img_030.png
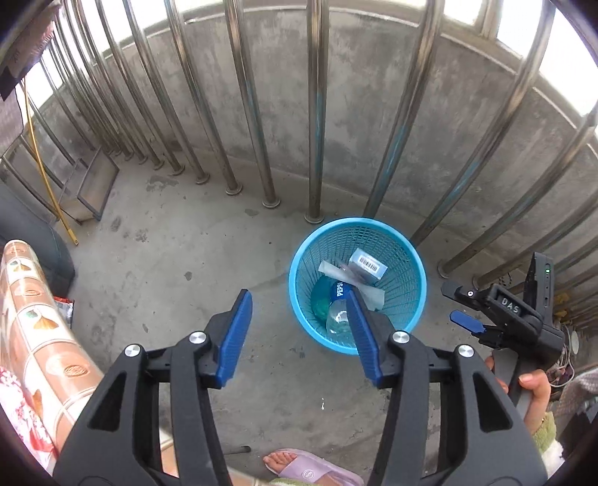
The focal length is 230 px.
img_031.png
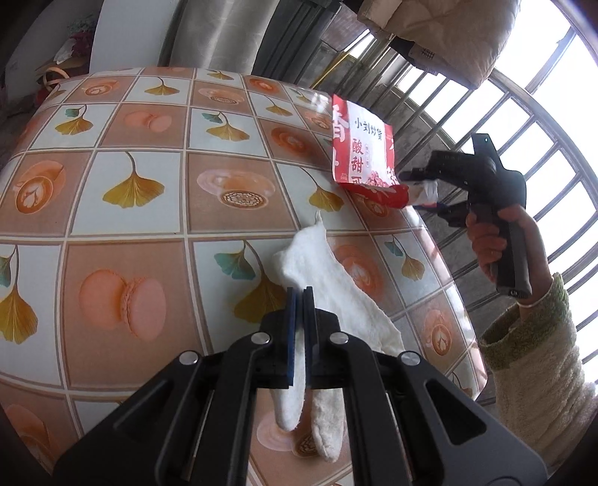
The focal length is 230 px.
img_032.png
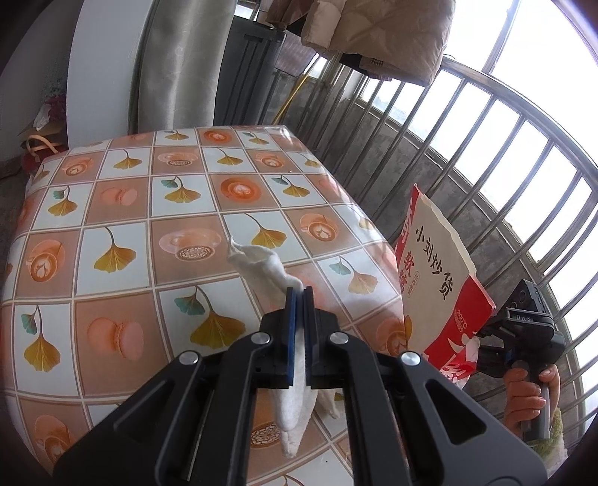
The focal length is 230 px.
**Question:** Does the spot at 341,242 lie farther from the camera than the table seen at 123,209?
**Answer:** yes

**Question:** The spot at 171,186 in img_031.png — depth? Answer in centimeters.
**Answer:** 16.3 cm

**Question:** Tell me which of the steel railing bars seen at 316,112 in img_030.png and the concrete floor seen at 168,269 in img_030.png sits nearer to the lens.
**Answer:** the steel railing bars

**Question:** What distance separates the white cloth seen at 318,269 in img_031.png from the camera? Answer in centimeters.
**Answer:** 17.2 cm

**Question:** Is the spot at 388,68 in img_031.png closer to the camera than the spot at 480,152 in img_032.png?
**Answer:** no

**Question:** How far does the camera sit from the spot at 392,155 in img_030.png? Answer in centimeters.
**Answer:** 35.6 cm

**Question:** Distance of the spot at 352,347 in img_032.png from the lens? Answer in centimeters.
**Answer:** 7.0 cm

